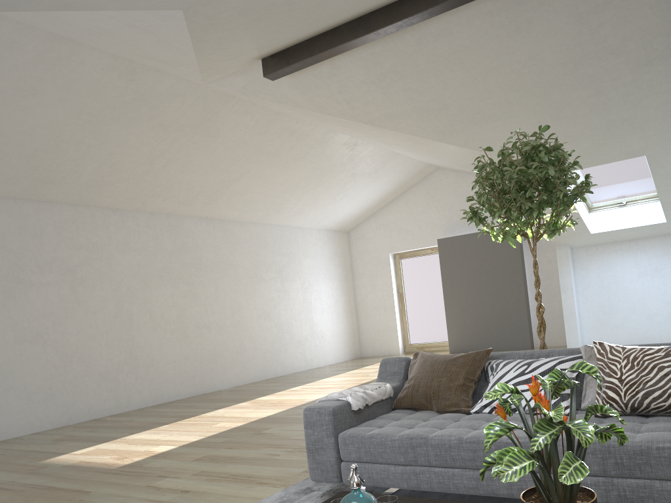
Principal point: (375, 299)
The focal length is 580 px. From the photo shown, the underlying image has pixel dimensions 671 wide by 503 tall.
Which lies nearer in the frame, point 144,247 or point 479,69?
point 479,69

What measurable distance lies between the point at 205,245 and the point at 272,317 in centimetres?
188

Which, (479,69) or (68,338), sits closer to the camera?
(479,69)

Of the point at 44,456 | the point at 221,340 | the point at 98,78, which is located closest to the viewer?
the point at 44,456

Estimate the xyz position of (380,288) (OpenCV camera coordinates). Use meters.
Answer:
(0.10, -0.24, 12.41)

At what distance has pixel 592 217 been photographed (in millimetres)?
8904

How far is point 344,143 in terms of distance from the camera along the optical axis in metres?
9.02

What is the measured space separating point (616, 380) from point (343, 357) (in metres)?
9.74

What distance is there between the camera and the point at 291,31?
488 cm

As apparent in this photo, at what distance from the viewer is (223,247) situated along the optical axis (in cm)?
963

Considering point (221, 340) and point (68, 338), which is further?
point (221, 340)

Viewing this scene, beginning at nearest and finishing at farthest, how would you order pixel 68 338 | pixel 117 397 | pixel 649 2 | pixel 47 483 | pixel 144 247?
pixel 47 483 → pixel 649 2 → pixel 68 338 → pixel 117 397 → pixel 144 247

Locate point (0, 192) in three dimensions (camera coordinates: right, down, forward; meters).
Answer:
(-4.29, -1.23, 6.66)

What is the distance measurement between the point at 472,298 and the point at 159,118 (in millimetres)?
6435

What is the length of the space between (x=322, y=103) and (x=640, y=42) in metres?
3.26

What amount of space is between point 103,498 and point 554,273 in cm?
856

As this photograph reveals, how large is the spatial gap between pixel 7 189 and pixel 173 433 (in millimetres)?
3523

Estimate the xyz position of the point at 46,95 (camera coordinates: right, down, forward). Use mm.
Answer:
(-3188, -1983, 5637)

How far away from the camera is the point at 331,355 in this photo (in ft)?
38.8

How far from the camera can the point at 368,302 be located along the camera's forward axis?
41.3 ft

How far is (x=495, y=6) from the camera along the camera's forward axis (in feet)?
16.7

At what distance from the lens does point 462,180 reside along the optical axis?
1132 centimetres

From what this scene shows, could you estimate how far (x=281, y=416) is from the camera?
6.11 metres
